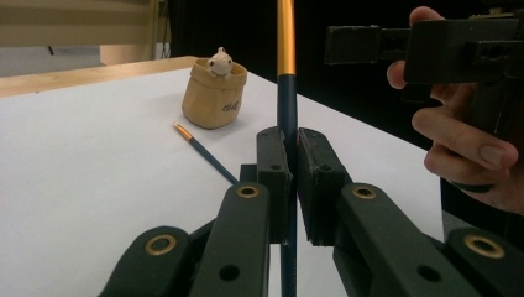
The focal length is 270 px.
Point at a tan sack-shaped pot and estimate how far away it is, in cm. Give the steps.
Position in the image: (211, 102)
Edges: (187, 87), (240, 100)
Apparent span = sqrt((240 - 187)^2 + (100 - 87)^2) = 55 px
Physical span ≈ 7.2 cm
Depth = focal length * physical span / apparent span = 270 * 7.2 / 55 = 35.3 cm
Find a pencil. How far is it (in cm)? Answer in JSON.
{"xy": [197, 145], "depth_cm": 31.8}
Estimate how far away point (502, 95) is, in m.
0.15
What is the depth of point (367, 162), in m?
0.40
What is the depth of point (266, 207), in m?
0.07
